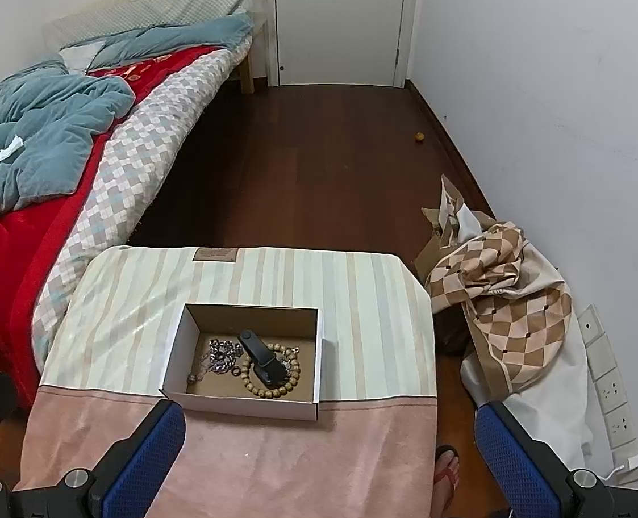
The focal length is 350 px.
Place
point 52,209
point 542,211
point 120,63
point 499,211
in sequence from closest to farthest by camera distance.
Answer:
point 52,209
point 542,211
point 499,211
point 120,63

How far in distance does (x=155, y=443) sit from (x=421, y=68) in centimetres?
233.3

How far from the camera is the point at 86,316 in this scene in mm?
486

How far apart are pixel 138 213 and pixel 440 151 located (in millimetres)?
1481

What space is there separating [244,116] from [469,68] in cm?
125.6

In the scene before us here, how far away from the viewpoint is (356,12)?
183.9 cm

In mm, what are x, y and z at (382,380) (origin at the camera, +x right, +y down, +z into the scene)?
(82, 156, 429)

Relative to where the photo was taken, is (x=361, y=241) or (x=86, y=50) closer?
(x=361, y=241)

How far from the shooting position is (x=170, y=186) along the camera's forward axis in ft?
4.789

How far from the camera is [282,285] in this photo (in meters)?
0.531

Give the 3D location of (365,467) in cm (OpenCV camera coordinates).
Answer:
(5.3, 24.0, 35.3)

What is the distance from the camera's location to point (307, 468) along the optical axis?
35.3 cm

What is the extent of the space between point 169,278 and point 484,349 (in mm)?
643

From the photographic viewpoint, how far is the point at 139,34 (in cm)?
161.0

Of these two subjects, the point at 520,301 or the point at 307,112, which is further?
the point at 307,112

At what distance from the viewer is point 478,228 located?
38.62 inches

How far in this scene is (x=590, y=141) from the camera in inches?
25.30

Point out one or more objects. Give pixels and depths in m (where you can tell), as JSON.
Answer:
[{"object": "silver chain", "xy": [219, 355]}, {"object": "sandal", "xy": [445, 474], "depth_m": 0.646}, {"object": "wooden bead bracelet", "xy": [293, 379]}, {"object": "open cardboard box", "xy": [241, 407], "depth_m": 0.364}]
